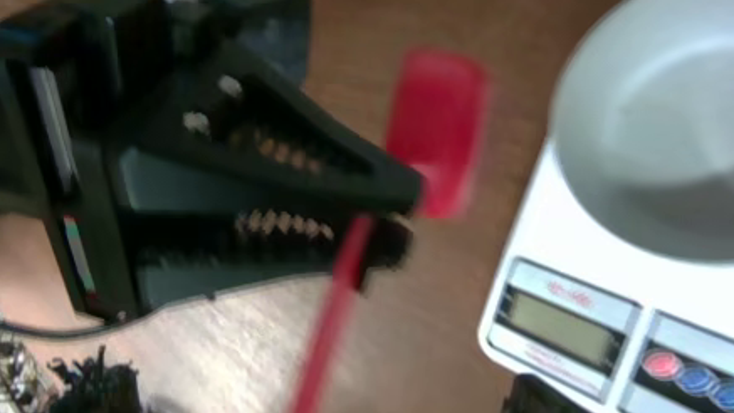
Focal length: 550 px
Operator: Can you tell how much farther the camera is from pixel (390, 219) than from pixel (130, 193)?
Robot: 1.1 inches.
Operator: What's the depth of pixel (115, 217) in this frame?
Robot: 5.4 inches.
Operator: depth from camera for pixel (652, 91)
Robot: 10.7 inches.
